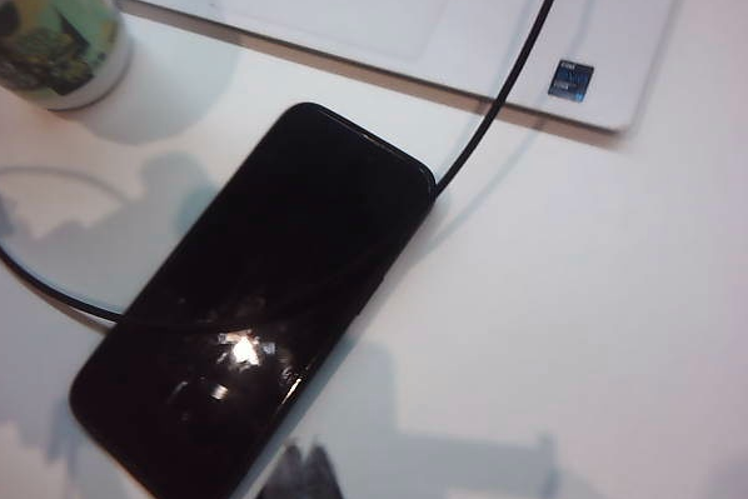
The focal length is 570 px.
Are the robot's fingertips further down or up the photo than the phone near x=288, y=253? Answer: In the photo, the robot's fingertips appear further down.
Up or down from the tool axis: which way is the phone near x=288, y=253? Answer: You'd move down.
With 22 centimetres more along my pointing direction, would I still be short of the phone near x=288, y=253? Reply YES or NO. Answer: NO
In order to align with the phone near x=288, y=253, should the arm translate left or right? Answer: Left for the phone near x=288, y=253.
